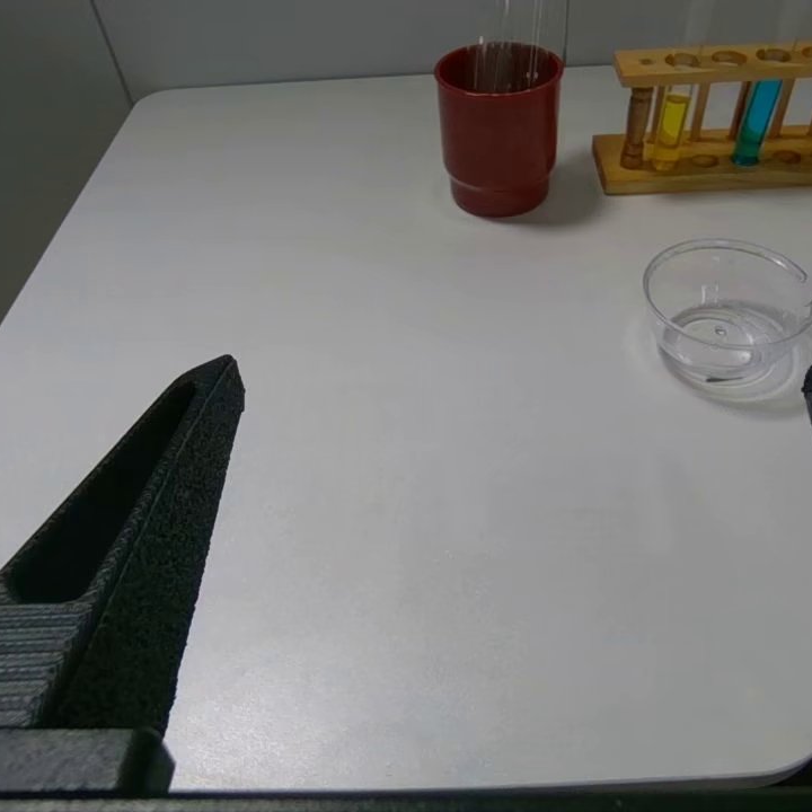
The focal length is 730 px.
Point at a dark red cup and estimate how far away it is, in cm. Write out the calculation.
Location: (499, 122)
Edges: (441, 130), (556, 130)
Size in pixels = 556 − 441 = 115 px
Physical size ≈ 7.3 cm
Distance from the camera = focal length × physical size / size in pixels = 730 × 7.3 / 115 = 46.3 cm
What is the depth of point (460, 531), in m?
0.33
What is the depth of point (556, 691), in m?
0.28
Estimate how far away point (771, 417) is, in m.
0.36
